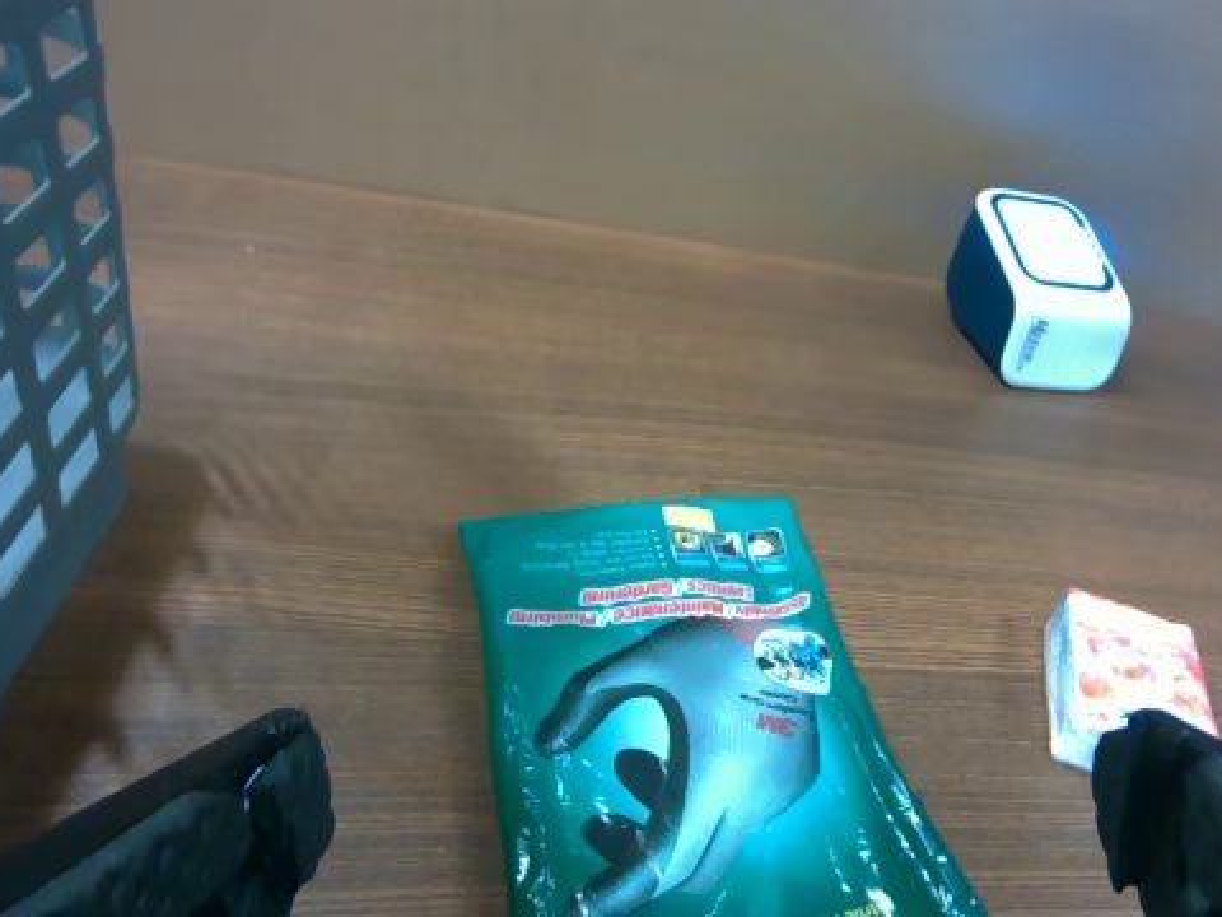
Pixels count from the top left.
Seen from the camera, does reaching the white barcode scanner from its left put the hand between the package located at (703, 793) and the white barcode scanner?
yes
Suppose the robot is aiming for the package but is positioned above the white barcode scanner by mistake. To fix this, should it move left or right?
left
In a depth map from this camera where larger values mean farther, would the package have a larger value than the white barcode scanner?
no
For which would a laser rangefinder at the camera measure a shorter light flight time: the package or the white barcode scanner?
the package
